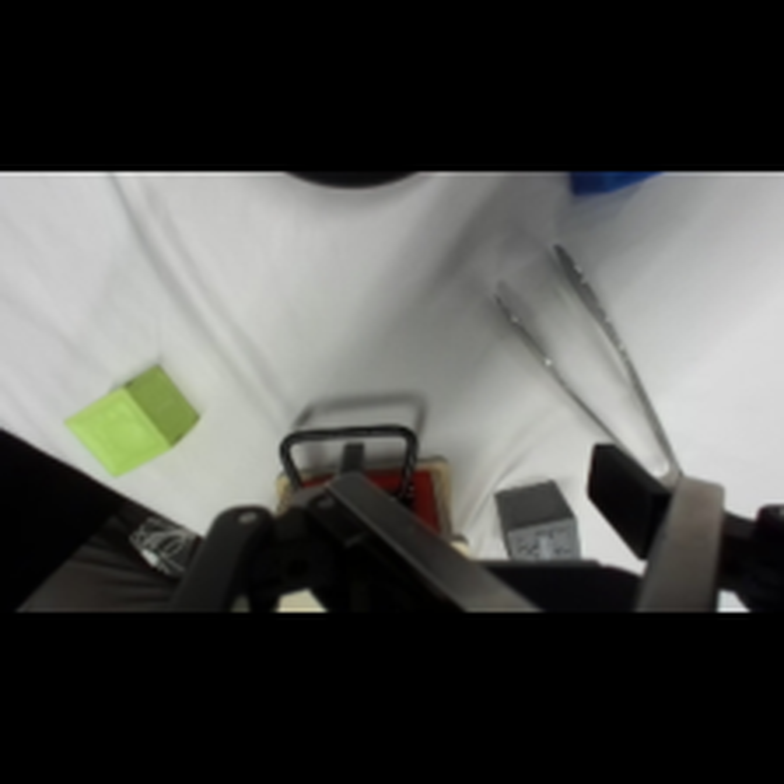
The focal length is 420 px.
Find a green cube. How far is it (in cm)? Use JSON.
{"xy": [141, 421], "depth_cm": 31.2}
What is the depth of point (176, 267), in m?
0.317
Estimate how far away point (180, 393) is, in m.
0.353
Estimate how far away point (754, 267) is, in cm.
31.6
